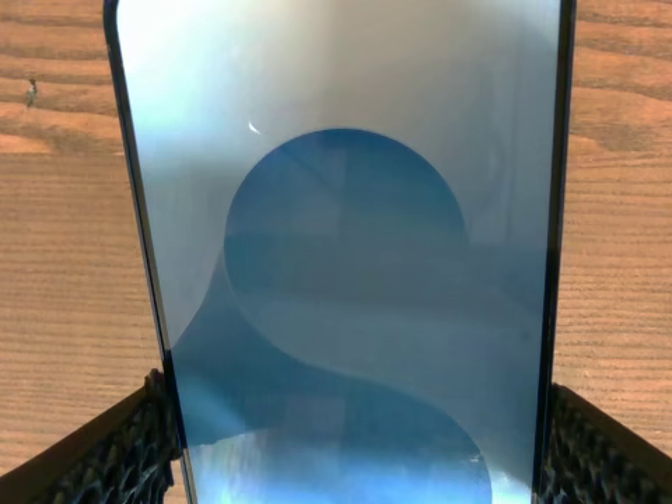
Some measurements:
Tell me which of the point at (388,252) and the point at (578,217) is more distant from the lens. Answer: The point at (578,217).
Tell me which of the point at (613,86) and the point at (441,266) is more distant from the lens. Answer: The point at (613,86).
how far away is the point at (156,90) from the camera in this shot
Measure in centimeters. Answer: 7.6 centimetres.
